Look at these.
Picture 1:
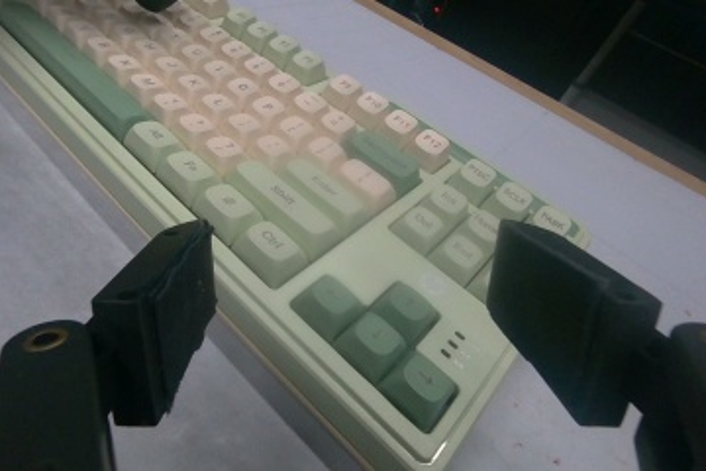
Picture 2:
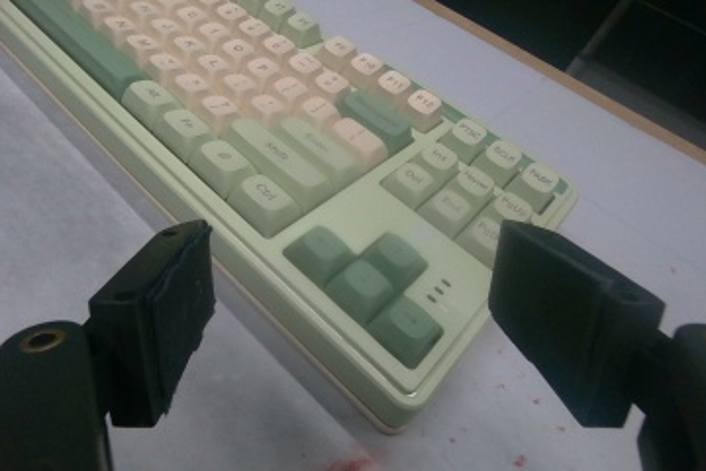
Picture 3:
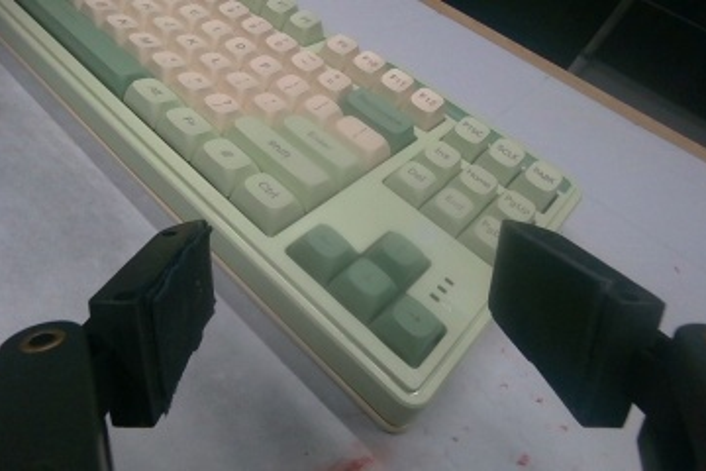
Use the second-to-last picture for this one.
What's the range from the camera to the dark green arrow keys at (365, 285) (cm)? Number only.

14

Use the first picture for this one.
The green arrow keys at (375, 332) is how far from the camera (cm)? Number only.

13

